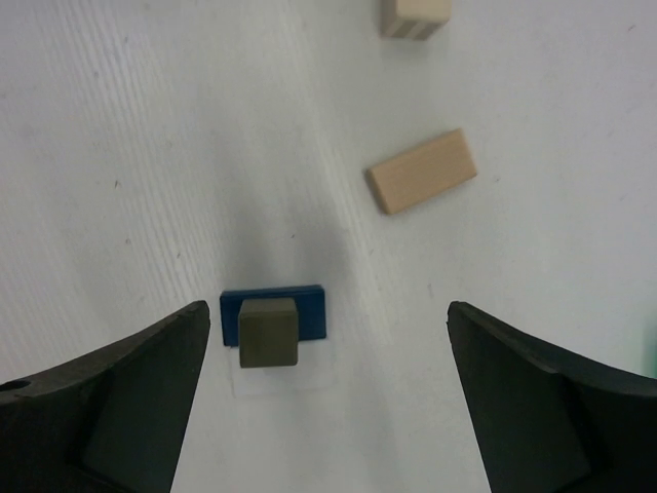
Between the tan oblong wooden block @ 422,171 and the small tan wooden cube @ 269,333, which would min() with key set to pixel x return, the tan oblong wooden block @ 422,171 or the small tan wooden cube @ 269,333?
The small tan wooden cube

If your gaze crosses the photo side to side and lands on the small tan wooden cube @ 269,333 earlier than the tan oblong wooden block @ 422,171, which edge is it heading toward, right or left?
Right

